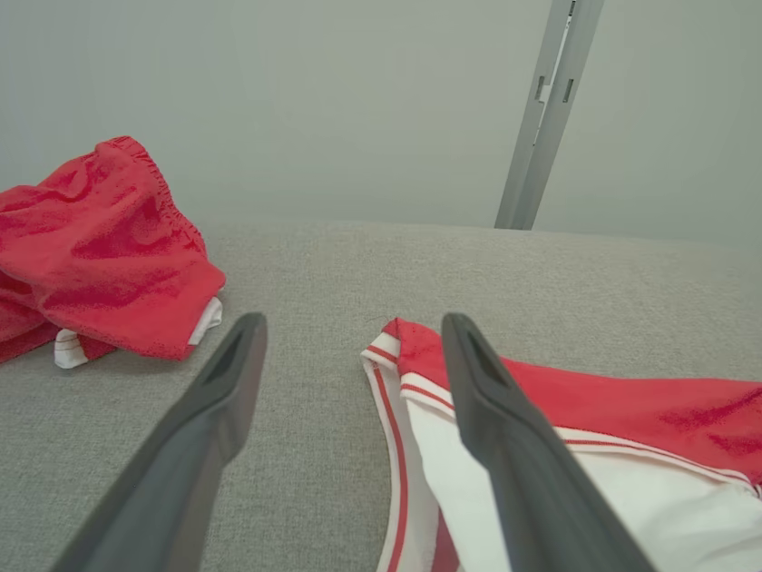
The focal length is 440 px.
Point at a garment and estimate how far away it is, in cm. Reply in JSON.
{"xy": [73, 256], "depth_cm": 23.9}
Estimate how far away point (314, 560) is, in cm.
18.6
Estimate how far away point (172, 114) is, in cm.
68.9
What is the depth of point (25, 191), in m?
0.269
